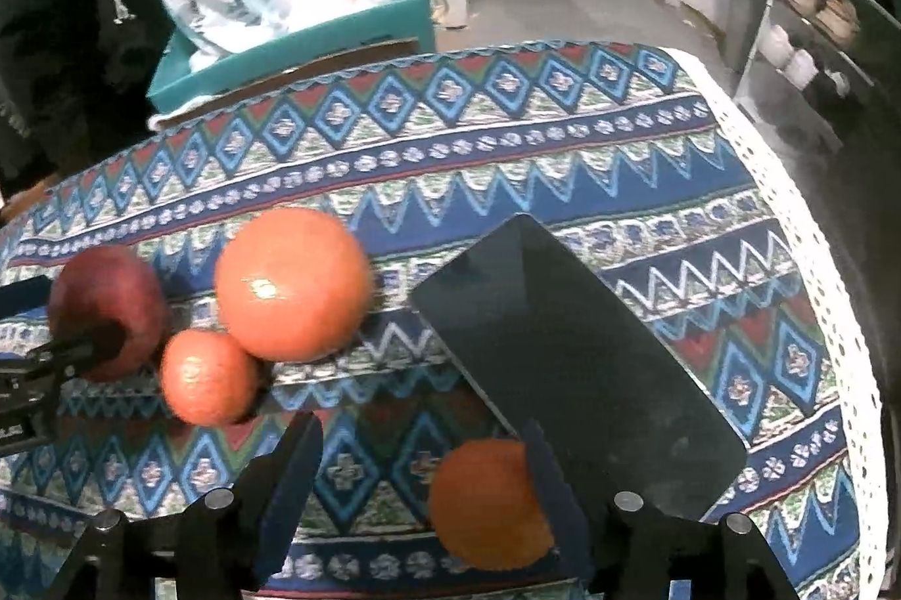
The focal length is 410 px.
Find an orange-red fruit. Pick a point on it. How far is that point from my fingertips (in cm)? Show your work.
Where the fingertips would meet: pixel (425, 431), depth ≈ 12.9 cm
Orange-red fruit: pixel (294, 278), depth ≈ 14.3 cm
Forward = object depth - fingertip depth = 14.3 - 12.9 = 1.4 cm
Right of the fingertips ≈ -4.8 cm
Down from the fingertips ≈ -5.1 cm
Straight-line distance = sqrt(forward^2 + right^2 + down^2) = sqrt(1.4^2 + (-4.8)^2 + (-5.1)^2) = 7.1 cm
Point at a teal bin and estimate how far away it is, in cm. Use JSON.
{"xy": [404, 18], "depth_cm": 35.8}
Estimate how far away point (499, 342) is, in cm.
16.6
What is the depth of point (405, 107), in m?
0.224
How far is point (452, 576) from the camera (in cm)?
13.4
